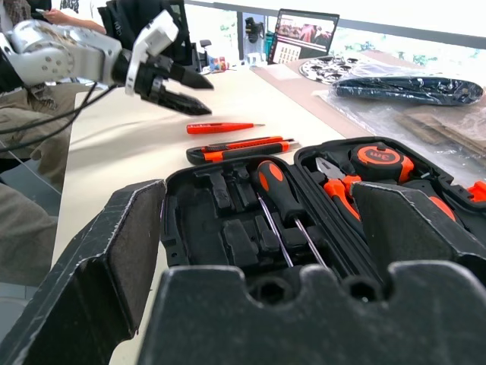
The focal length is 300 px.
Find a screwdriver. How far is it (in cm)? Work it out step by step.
Pixel: (272, 179)
Opposite edges: (284, 220), (303, 209)
Apparent size = sqrt((303 - 284)**2 + (220 - 209)**2) = 22 px
True size ~ 2.1 cm
Depth = focal length * true size / apparent size = 300 * 2.1 / 22 = 28.6 cm
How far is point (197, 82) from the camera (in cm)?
46.9
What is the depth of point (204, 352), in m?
0.041
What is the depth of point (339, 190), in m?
0.294
